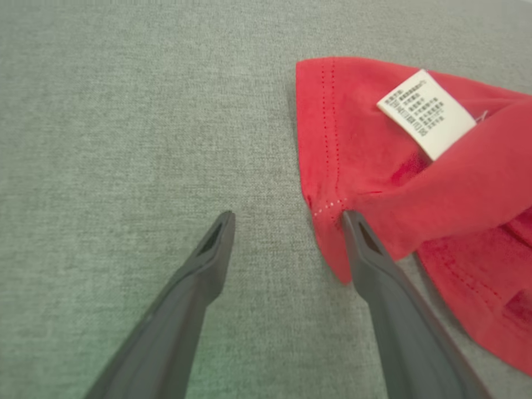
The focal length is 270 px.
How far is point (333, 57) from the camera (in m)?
0.13
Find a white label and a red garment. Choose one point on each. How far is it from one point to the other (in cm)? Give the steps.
White label: at (425, 113), depth ≈ 11.0 cm
Red garment: at (512, 210), depth ≈ 9.7 cm
Difference across the image ≈ 4.8 cm
Depth difference = 11.0 - 9.7 = 1.3 cm
Total distance = √(difference across the image² + depth difference²) = √(4.8² + 1.3²) = 5.0 cm
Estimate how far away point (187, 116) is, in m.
0.12
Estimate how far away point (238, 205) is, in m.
0.11
